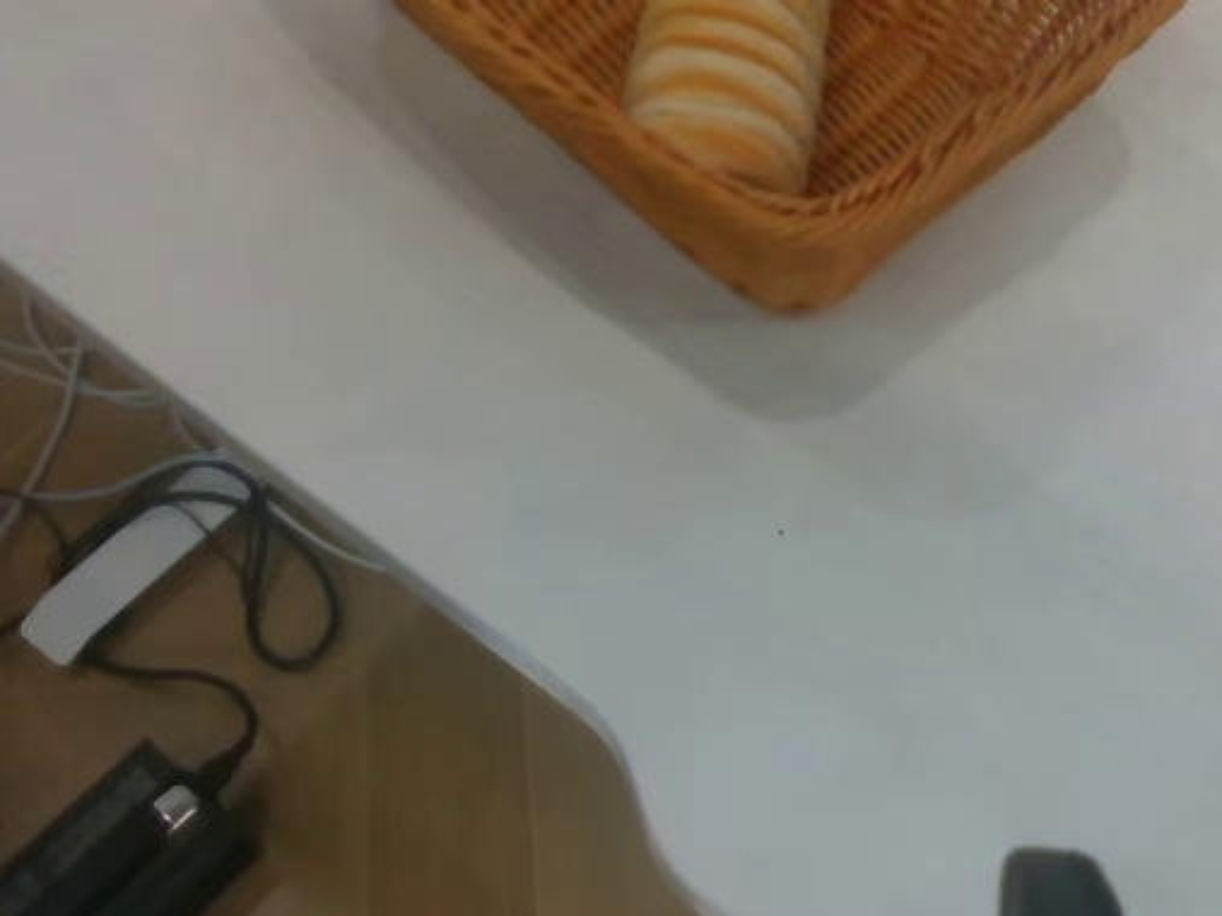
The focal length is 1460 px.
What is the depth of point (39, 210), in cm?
50.4
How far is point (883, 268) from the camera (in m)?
0.516
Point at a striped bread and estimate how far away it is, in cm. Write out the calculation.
Location: (726, 78)
Edge pixels: (627, 79), (817, 97)
Size in pixels = √((817 - 627)² + (97 - 79)²) = 191 px
True size ≈ 6.2 cm
Distance = focal length × true size / size in pixels = 1460 × 6.2 / 191 = 47.4 cm
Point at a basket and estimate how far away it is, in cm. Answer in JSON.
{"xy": [941, 85], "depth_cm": 54.6}
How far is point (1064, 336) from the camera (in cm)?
51.0
